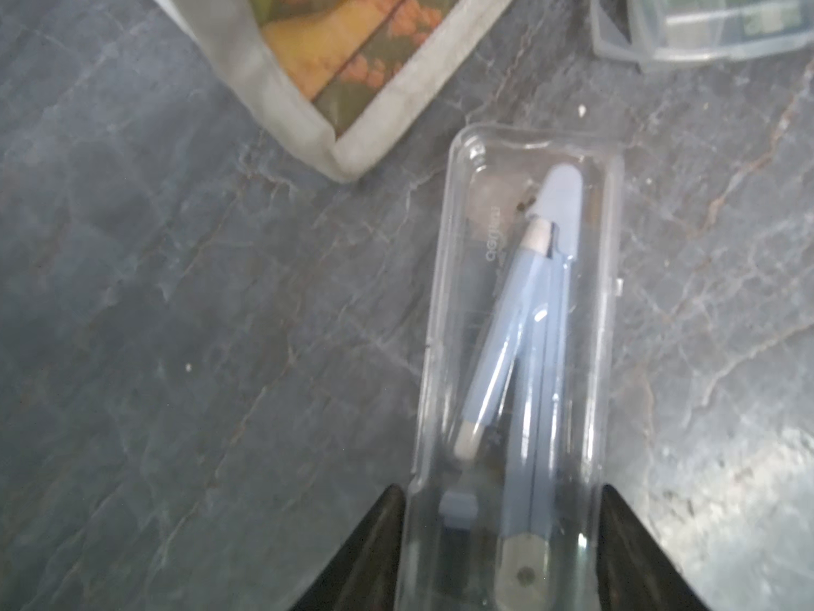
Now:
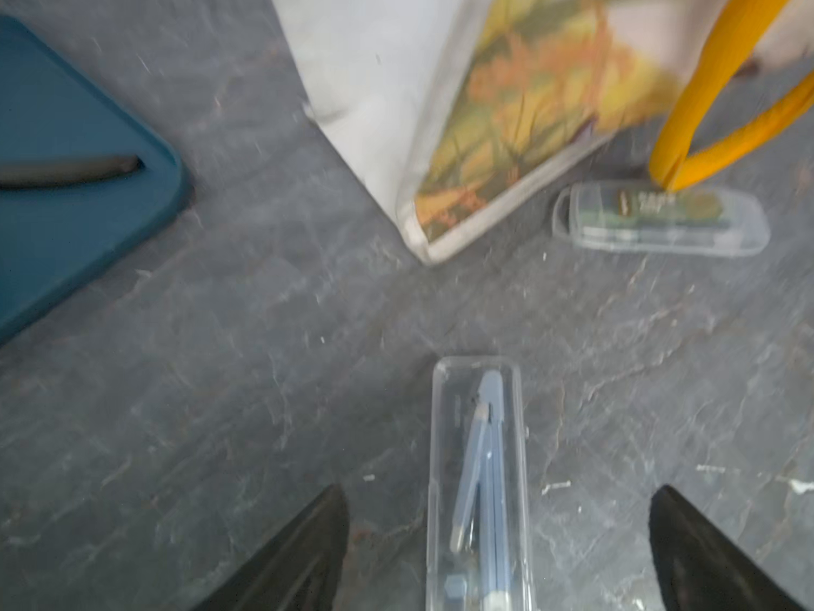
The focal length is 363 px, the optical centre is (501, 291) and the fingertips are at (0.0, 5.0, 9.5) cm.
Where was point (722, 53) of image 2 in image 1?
out of view
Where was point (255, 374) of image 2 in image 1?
[94, 448]
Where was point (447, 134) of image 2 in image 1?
out of view
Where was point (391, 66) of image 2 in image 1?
out of view
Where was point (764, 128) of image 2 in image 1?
out of view
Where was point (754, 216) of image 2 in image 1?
out of view
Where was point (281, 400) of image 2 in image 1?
[144, 487]
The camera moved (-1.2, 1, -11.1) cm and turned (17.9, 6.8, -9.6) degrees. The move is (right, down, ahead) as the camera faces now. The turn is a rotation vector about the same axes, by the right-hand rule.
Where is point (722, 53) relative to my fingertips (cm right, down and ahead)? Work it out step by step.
Match in image 1: out of view, so can't triangulate
Depth ~ 13.4 cm
Right of the camera ~ 8.2 cm
Down from the camera ~ -8.2 cm
From the fingertips = (right, down, depth) - fingertips = (8.2, -8.2, 13.4) - (0.0, 5.0, 9.5) = (8.2, -13.2, 3.9) cm
Between the fingers? no
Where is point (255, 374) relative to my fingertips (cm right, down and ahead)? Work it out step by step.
Match in image 1: (94, 448)
Lens distortion: small
With the camera's turn undone = (94, 448) rotated by (-17.9, -6.8, 9.6) degrees = (-167, 546)
Parallax in x = -167 - 255 = -422 px
Pixels from centre = -167 - 501 = -668 px
Depth = (focal length * move right - pixels from centre * move ahead) / parallax = (363 * (-1.2) - (-668) * (-11.1)) / (-422) = (-435.6 - 7414.8) / (-422) = -7850.4 / (-422) = 18.6 cm
Right of the camera ~ -12.6 cm
Down from the camera ~ 4.0 cm
From the fingertips = (right, down, depth) - fingertips = (-12.6, 4.0, 18.6) - (0.0, 5.0, 9.5) = (-12.6, -1.0, 9.1) cm
Between the fingers? no
